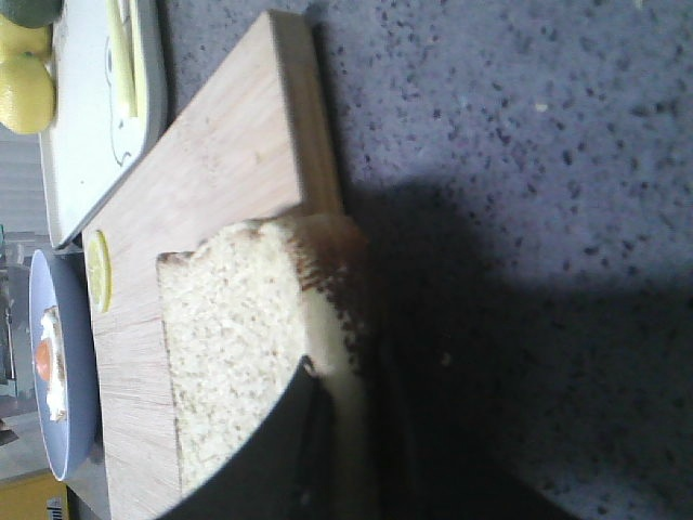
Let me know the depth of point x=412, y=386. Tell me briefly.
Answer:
From where the picture was taken, point x=412, y=386 is about 3.8 in away.
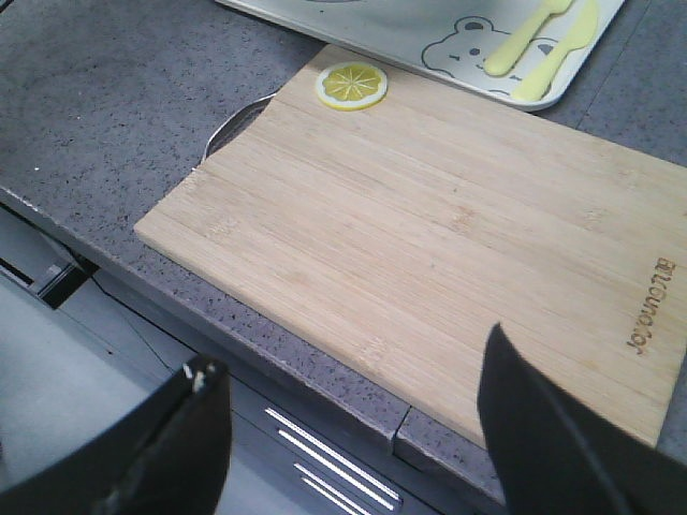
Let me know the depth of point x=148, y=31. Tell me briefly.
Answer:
From where the picture was taken, point x=148, y=31 is about 20.2 in away.
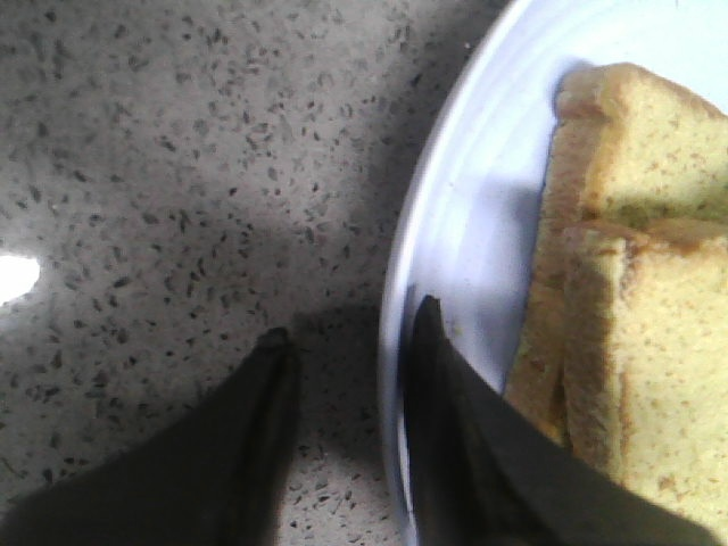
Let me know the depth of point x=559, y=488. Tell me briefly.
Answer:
From where the picture was taken, point x=559, y=488 is about 2.7 in away.
